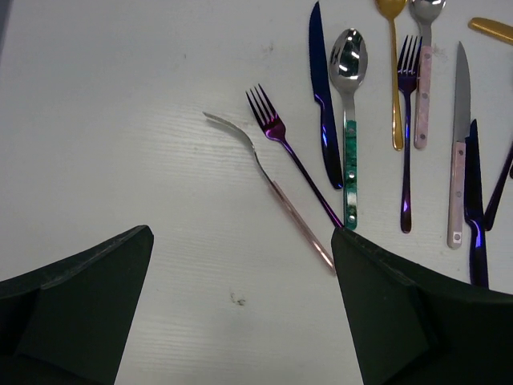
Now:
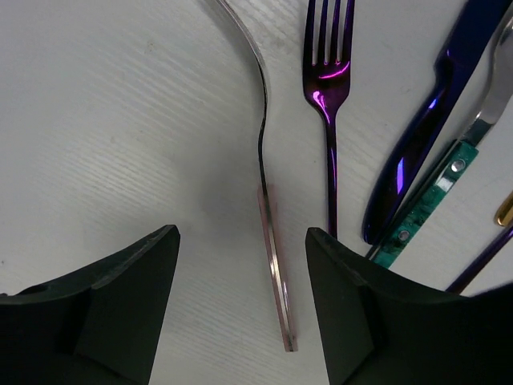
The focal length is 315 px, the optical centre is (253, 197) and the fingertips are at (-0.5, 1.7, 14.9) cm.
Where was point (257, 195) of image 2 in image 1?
[270, 189]
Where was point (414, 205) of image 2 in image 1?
[345, 158]
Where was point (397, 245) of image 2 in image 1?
[352, 181]
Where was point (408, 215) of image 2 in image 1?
[346, 164]
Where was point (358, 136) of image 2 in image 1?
[301, 143]
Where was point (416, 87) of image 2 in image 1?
[312, 112]
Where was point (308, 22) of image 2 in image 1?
[252, 109]
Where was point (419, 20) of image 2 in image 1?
[296, 88]
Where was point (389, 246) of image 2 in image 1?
[348, 184]
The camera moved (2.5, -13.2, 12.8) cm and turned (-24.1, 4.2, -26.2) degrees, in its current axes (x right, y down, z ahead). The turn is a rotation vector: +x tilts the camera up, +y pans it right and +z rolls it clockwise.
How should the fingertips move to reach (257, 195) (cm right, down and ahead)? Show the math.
In image 1: (270, 189)
Lens distortion: small
Corrected for the turn = (270, 189) rotated by (24.1, -4.2, 26.2) degrees = (282, 56)
Parallax in y = 56 - 195 = -139 px
Pixels from centre = 56 - 197 = -141 px
Depth = (focal length * move down - pixels from centre * move ahead) / parallax = (315 * (-13.2) - (-141) * 12.8) / (-139) = (-4158 - (-1804.8)) / (-139) = -2353.2 / (-139) = 16.9 cm
Right of the camera = (x - centre x) * depth / focal length = (257 - 253) * 16.9 / 315 = 0.2 cm
Down from the camera = (y - centre y) * depth / focal length = (195 - 197) * 16.9 / 315 = -0.1 cm
From the fingertips = (right, down, depth) - fingertips = (0.2, -0.1, 16.9) - (-0.5, 1.7, 14.9) = (0.7, -1.8, 2.0) cm
Would the fingertips close on that exact spot? no
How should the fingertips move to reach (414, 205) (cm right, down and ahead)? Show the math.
In image 1: (345, 158)
Lens distortion: small
Corrected for the turn = (345, 158) rotated by (24.1, -4.2, 26.2) degrees = (371, 62)
Parallax in y = 62 - 205 = -143 px
Pixels from centre = 62 - 197 = -135 px
Depth = (focal length * move down - pixels from centre * move ahead) / parallax = (315 * (-13.2) - (-135) * 12.8) / (-143) = (-4158 - (-1728)) / (-143) = -2430 / (-143) = 17.0 cm
Right of the camera = (x - centre x) * depth / focal length = (414 - 253) * 17.0 / 315 = 8.7 cm
Down from the camera = (y - centre y) * depth / focal length = (205 - 197) * 17.0 / 315 = 0.4 cm
From the fingertips = (right, down, depth) - fingertips = (8.7, 0.4, 17.0) - (-0.5, 1.7, 14.9) = (9.2, -1.3, 2.1) cm
Would the fingertips close on that exact spot? no
